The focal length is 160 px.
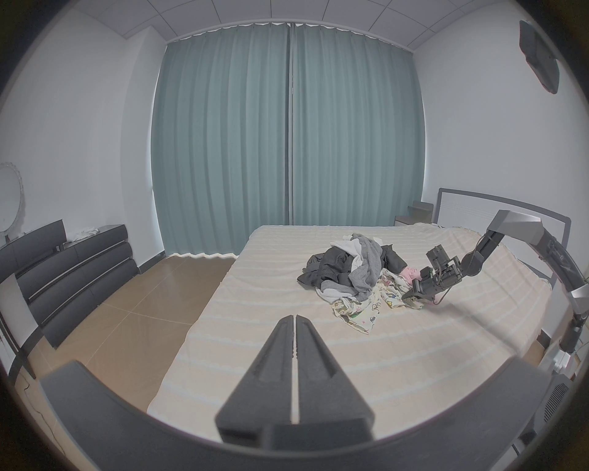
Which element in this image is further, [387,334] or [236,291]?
[236,291]

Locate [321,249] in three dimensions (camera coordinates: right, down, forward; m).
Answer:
(0.155, 0.079, 0.908)

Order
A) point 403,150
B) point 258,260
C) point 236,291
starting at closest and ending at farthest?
point 236,291
point 258,260
point 403,150

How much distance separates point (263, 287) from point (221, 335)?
23.8cm

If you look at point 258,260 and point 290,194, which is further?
point 290,194

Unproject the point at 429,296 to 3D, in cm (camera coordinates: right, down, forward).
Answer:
(41.0, 18.4, 37.0)

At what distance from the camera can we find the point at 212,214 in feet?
5.270

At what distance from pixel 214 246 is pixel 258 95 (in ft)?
5.588

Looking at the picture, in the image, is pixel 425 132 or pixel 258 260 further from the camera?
pixel 425 132

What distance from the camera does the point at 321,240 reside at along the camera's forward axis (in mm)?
1055

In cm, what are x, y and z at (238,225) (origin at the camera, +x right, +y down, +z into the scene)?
(-60.2, -10.9, 165.7)

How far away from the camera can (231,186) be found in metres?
1.524

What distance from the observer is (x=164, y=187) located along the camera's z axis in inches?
57.21

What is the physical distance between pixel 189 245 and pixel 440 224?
2949 millimetres

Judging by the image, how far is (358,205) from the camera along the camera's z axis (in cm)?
166.5

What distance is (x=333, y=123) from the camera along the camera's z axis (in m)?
1.385

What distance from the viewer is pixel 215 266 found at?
5.025ft

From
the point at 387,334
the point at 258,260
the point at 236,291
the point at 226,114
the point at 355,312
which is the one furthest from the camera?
the point at 226,114

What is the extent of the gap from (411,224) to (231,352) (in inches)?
80.53

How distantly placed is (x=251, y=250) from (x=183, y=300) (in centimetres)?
71.0

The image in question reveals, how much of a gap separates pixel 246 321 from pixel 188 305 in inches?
33.64

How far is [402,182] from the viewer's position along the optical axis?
65.72 inches

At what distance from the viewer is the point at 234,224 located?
1654mm
